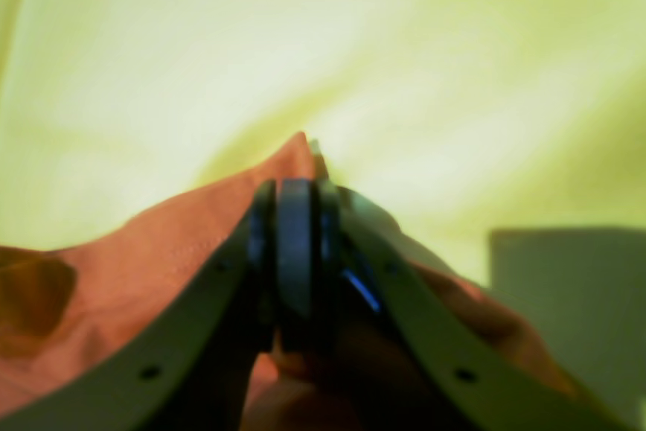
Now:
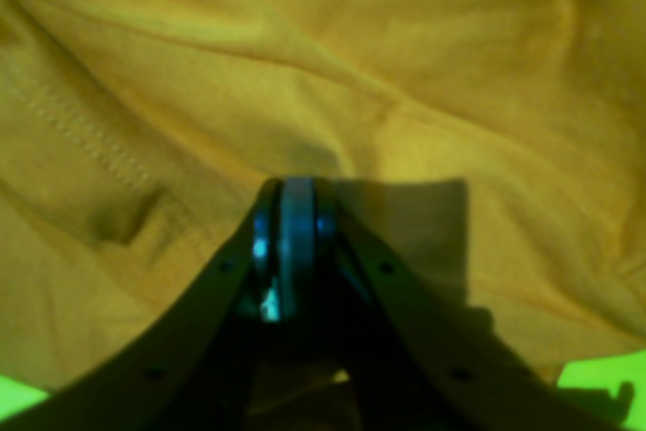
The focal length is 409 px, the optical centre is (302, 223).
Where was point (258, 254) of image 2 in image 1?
on the gripper
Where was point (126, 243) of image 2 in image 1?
out of view
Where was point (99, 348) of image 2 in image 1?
out of view
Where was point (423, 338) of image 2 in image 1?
on the gripper
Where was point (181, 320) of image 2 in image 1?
on the gripper
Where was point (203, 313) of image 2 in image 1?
on the gripper
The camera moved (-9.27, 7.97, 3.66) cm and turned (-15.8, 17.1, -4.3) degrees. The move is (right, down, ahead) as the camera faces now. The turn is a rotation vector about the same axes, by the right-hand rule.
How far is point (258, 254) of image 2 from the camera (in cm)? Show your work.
Match in image 1: it moves with the camera, so can't triangulate
Estimated depth ≈ 8.6 cm
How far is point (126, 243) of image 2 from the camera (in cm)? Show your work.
Match in image 1: out of view, so can't triangulate
Estimated depth ≈ 11.1 cm
